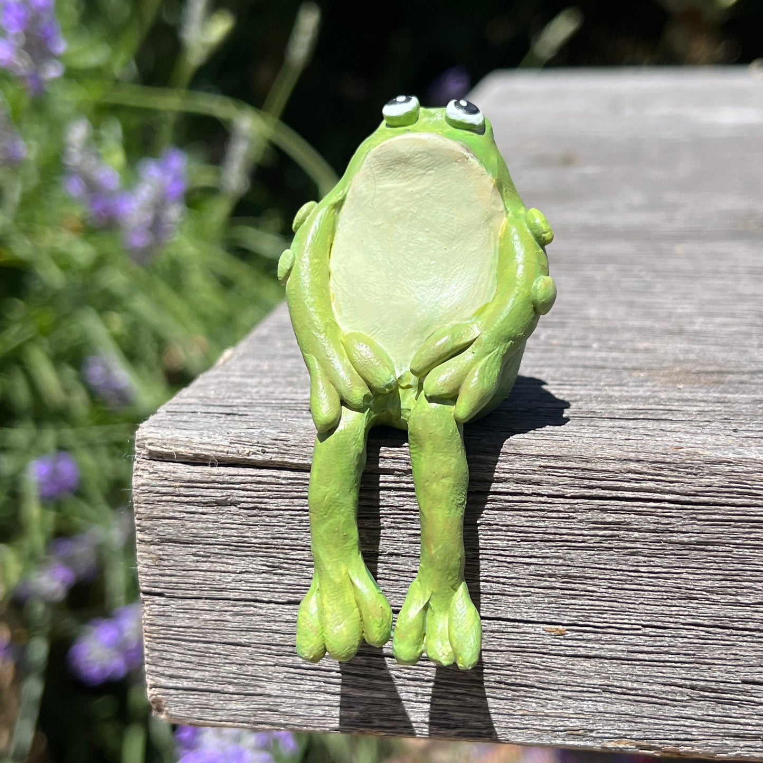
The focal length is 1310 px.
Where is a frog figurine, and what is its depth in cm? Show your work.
Pixel: (406, 356)
Edge pixels: (379, 644), (434, 109)
Size in the image = √((434 - 379)² + (644 - 109)²) = 538 px
Real size ≈ 7.2 cm
Depth = focal length · real size / size in the image = 1310 · 7.2 / 538 = 17.5 cm
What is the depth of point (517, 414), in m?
0.194
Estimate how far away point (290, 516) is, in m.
0.187
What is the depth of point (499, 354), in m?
0.172
